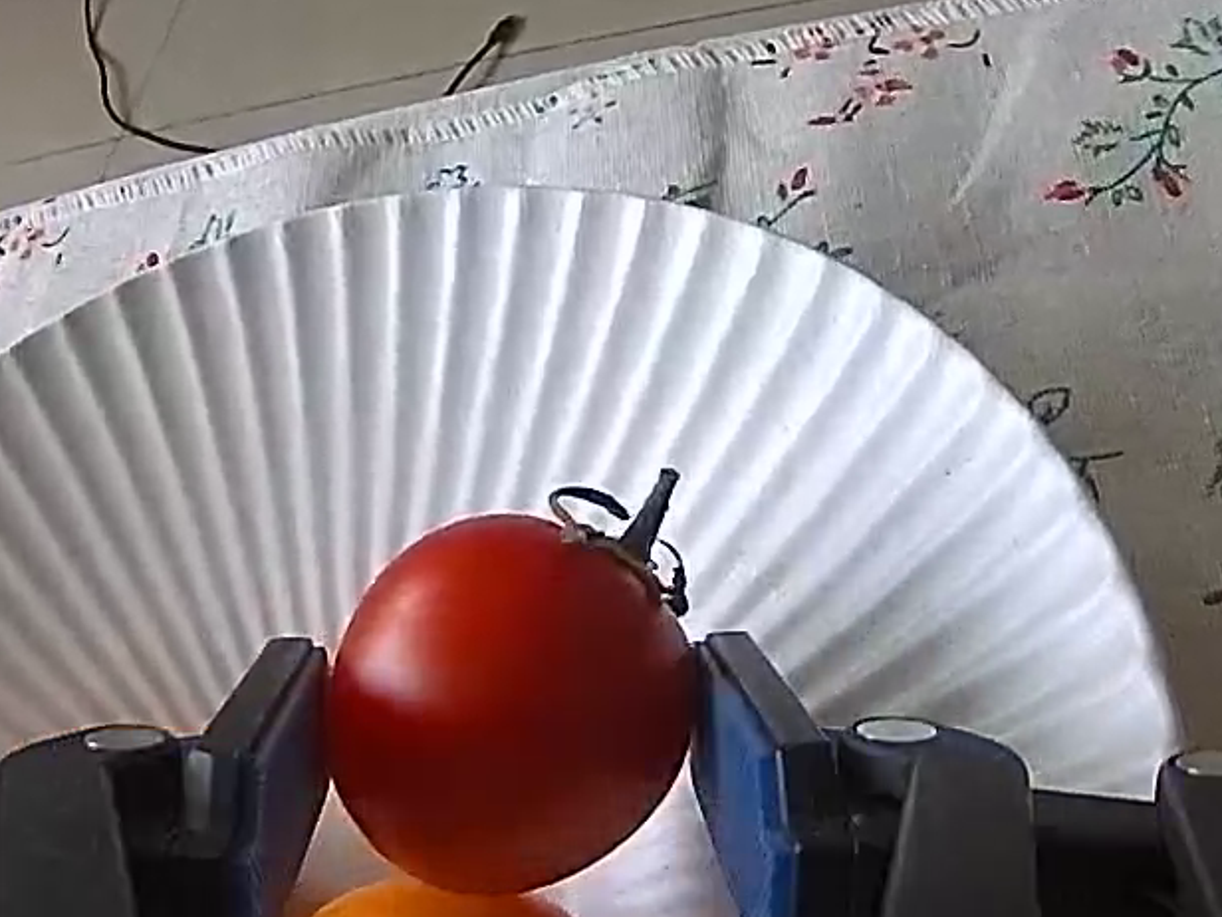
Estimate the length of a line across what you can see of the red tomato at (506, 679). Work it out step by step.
Real size ≈ 3.4 cm
Opposite edges: (479, 516), (542, 886)
Size in the image = √((542 - 479)² + (886 - 516)²) = 375 px
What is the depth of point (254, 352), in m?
0.225
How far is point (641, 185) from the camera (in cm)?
26.3
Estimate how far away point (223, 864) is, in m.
0.096
